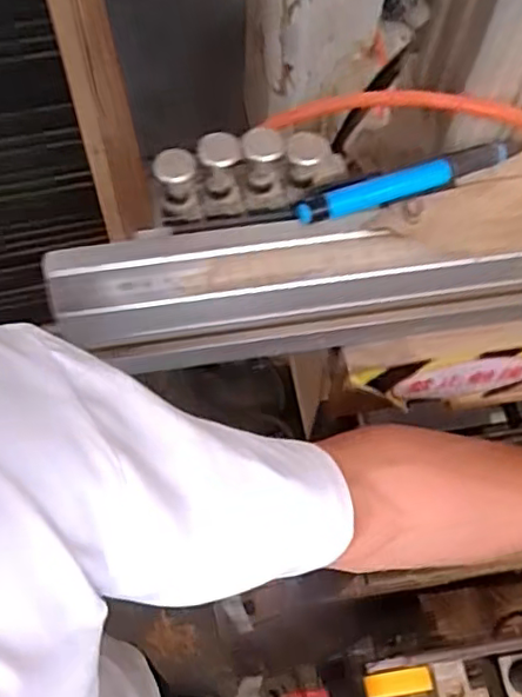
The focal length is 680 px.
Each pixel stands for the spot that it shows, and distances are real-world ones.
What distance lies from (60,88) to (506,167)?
0.447 metres

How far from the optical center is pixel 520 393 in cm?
51.5

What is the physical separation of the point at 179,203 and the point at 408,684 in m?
0.364

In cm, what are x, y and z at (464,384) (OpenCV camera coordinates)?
(14.2, 2.8, 48.5)

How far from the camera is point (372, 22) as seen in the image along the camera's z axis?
915 millimetres

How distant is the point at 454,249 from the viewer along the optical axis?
0.342 metres

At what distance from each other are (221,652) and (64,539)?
132.5 centimetres

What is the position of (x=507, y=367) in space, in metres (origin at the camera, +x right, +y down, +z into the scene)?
(0.167, 0.016, 0.472)

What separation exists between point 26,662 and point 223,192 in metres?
0.227

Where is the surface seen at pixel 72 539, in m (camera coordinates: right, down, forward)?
(-0.063, 0.064, 0.217)

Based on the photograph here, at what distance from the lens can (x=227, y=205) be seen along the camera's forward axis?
0.341 meters

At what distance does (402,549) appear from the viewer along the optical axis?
390 millimetres

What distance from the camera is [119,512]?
0.234 m

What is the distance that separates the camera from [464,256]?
0.344m

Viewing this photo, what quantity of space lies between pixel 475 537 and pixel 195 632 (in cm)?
117.2

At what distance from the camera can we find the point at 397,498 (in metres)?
0.373

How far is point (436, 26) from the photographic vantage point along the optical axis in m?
0.360

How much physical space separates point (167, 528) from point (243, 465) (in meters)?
0.049
